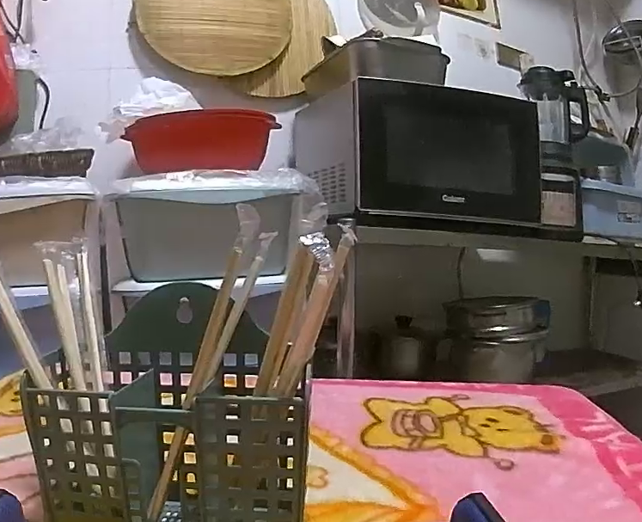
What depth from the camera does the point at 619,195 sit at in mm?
1316

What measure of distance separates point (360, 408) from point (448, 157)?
57.9 centimetres

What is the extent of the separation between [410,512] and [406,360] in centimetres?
88.3

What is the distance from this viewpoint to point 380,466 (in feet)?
1.375

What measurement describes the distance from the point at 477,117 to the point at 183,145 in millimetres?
560

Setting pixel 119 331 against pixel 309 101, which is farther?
pixel 309 101

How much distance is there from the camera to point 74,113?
107.9 cm

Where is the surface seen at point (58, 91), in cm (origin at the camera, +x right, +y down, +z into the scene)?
(-57.6, -41.2, 106.3)

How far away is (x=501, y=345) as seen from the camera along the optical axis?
1080 millimetres

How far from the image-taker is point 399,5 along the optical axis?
1.325 metres

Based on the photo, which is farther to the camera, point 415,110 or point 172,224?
point 415,110

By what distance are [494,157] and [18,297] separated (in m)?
0.897

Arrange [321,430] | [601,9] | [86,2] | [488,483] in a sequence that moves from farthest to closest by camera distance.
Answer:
[601,9], [86,2], [321,430], [488,483]

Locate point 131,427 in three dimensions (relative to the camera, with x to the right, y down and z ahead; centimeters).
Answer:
(-10.8, 9.4, 27.6)

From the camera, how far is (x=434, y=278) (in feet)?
4.745

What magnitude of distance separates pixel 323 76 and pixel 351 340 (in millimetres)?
586

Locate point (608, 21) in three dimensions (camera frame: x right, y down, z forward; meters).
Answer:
(1.182, -1.006, 1.751)

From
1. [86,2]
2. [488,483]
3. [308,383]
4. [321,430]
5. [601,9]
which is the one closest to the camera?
[308,383]

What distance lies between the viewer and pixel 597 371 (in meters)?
1.350

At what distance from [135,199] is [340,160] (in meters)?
0.403

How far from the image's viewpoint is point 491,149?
0.994 meters

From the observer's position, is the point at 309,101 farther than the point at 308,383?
Yes

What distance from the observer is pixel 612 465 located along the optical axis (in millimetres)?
398
